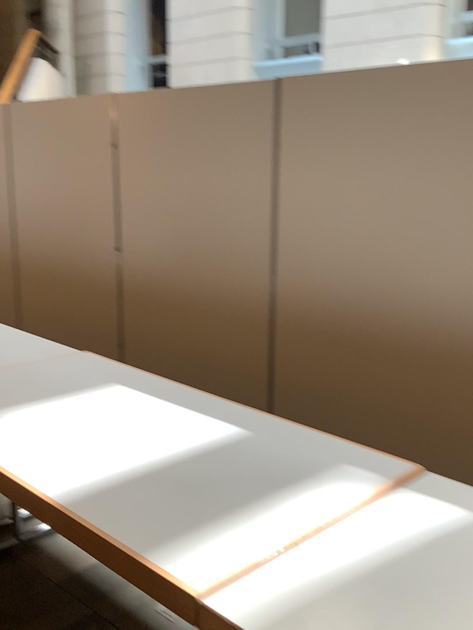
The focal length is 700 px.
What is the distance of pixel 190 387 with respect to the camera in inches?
152

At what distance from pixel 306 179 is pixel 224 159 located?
539 millimetres

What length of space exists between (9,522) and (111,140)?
2234 millimetres

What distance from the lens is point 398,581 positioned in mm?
1410

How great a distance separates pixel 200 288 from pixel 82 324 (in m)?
1.20

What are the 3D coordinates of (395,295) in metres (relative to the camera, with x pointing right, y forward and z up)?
(0.67, 2.96, 0.08)

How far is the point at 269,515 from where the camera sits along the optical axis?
1667 millimetres

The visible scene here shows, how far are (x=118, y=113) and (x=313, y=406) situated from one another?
2041 millimetres

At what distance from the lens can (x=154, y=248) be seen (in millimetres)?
4004

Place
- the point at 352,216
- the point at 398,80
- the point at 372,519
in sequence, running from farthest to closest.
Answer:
the point at 352,216 > the point at 398,80 > the point at 372,519

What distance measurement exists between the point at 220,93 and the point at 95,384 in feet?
5.50

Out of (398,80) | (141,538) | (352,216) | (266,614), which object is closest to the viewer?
(266,614)

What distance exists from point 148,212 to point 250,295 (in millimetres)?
874

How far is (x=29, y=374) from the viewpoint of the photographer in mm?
2763

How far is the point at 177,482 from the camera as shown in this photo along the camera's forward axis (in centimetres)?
184

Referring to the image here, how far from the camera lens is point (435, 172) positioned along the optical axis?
2750 mm

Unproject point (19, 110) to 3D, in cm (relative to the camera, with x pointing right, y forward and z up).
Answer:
(-145, 473, 137)

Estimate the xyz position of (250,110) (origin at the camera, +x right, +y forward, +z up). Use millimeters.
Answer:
(67, 3382, 984)

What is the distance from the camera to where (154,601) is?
151 cm

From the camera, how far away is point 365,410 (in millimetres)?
3142

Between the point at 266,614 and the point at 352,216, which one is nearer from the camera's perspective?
the point at 266,614

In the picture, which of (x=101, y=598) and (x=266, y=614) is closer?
(x=266, y=614)
